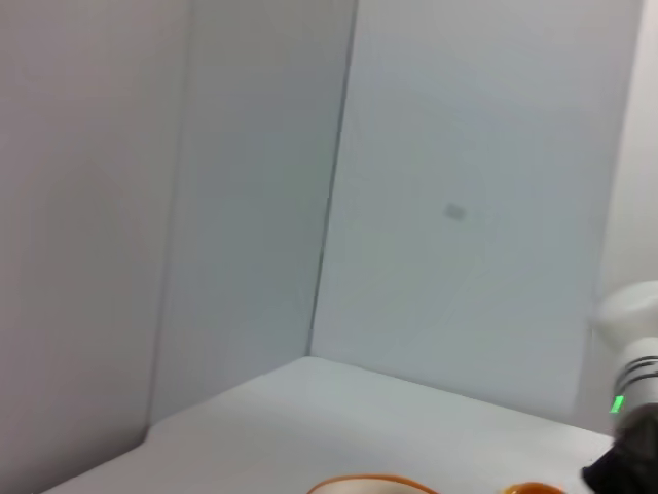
**Question:** What's the camera's distance to the spot at (525, 356) (meters)? A rough figure will do.
**Answer:** 0.90 meters.

**Question:** Which is more close to camera, the spot at (439, 292) or the spot at (161, 402)?
**Answer:** The spot at (161, 402).

**Question:** which one closer to camera, the spot at (217, 128) or the spot at (50, 422)?
**Answer:** The spot at (50, 422).

**Question:** Range to the spot at (473, 449) (meters)? A rough figure will do.
**Answer:** 0.73 meters.

